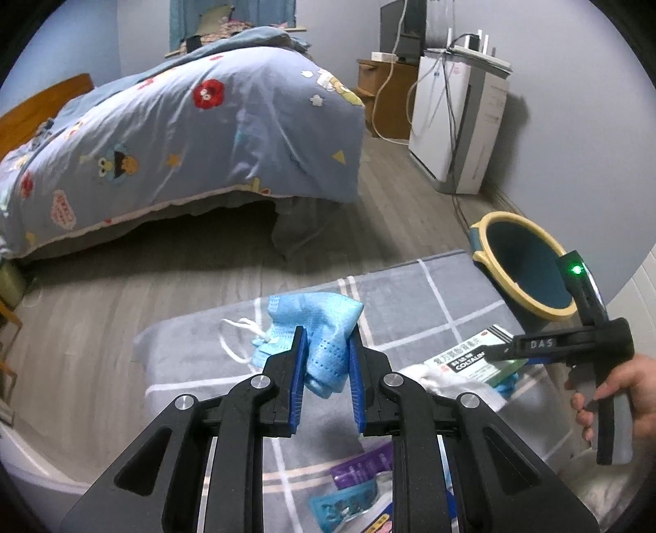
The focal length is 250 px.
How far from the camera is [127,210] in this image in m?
0.529

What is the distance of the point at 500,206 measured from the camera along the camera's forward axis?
0.892 m

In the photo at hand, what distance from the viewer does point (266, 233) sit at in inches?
29.95

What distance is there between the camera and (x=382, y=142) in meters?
1.334

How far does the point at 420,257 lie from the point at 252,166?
519 mm

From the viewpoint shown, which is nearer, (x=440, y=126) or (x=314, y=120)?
(x=314, y=120)

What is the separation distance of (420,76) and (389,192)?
2.010 ft

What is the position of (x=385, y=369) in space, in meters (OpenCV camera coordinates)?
(0.021, 0.036, 0.085)

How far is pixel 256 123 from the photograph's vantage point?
452 mm

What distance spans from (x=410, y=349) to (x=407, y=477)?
0.868ft

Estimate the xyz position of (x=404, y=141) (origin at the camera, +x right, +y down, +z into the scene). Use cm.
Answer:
(46.2, -79.2, 135.1)

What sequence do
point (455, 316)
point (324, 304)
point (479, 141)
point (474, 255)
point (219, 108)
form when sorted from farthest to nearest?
point (479, 141) > point (219, 108) > point (474, 255) > point (455, 316) > point (324, 304)

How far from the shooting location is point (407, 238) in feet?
2.486

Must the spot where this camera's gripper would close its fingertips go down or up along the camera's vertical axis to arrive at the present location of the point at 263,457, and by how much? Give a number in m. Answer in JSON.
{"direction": "down", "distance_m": 0.156}

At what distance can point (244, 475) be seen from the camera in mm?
39

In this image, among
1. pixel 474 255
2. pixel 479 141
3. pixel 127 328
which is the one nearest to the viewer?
pixel 474 255

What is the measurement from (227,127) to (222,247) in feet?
1.225

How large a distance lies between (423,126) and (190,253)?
108.2 cm

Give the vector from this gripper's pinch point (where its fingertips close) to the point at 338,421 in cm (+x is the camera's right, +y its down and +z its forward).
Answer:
(1.0, 12.4, 10.1)

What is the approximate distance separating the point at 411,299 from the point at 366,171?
34.13 inches

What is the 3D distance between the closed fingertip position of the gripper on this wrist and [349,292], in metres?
0.208

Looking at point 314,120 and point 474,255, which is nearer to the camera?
point 474,255

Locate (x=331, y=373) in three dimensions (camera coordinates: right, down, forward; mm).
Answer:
(1, 43, 99)

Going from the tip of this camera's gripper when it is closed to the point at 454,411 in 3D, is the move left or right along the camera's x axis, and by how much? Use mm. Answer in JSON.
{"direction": "right", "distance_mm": 40}

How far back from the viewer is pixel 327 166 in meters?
0.532

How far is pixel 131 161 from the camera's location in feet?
1.479
